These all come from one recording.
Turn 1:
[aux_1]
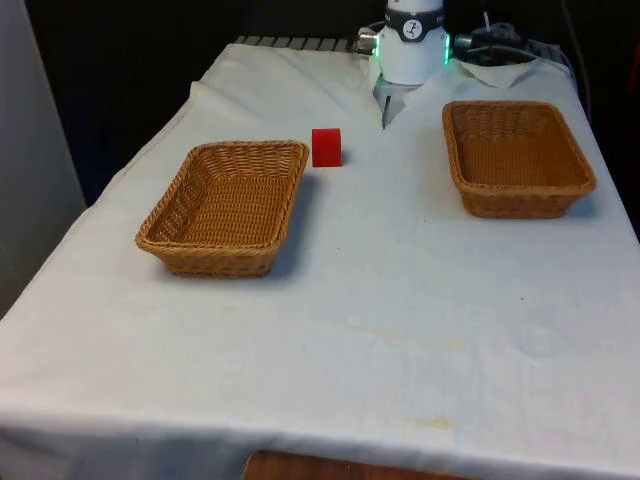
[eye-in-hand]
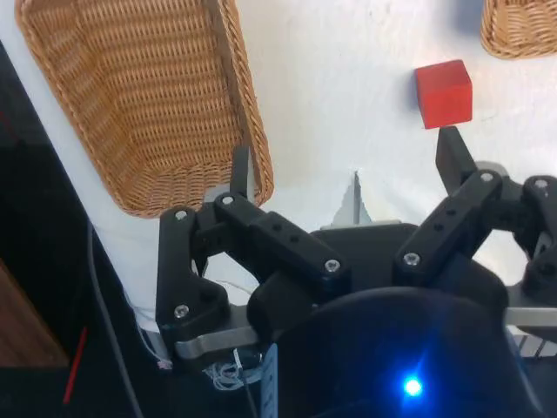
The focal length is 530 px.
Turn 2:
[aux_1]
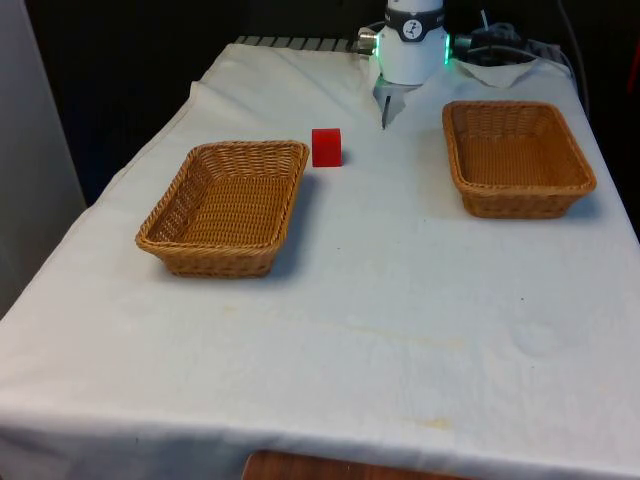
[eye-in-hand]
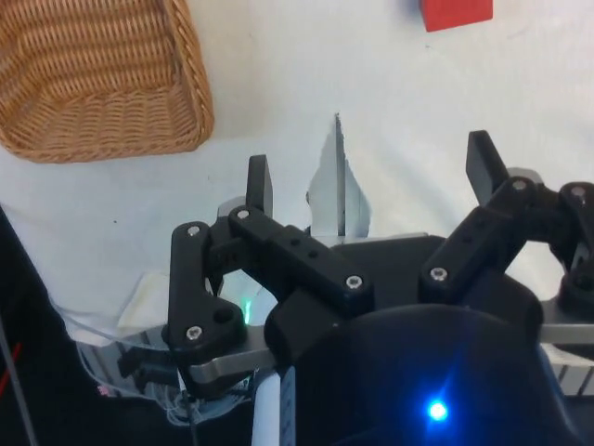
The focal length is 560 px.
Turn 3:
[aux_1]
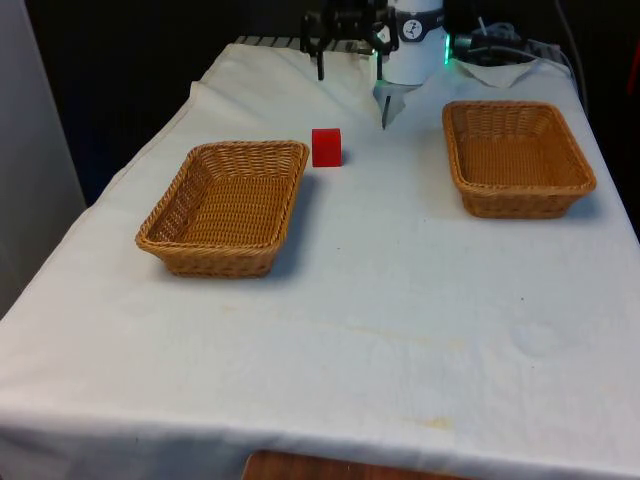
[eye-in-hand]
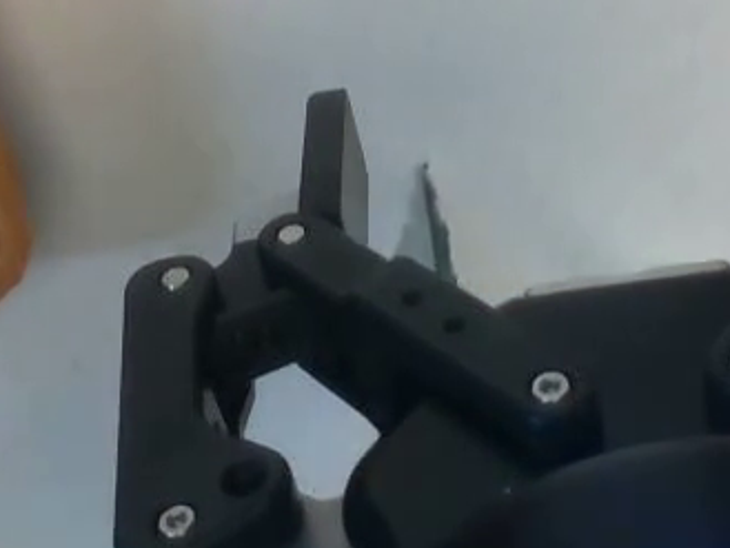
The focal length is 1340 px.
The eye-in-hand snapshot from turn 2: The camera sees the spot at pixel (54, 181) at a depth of 61 cm.
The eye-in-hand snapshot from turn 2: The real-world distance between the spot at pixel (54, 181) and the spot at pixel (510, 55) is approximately 47 cm.
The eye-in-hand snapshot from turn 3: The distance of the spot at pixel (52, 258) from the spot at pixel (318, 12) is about 14 cm.
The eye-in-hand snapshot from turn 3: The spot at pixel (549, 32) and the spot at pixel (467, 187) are 6 cm apart.
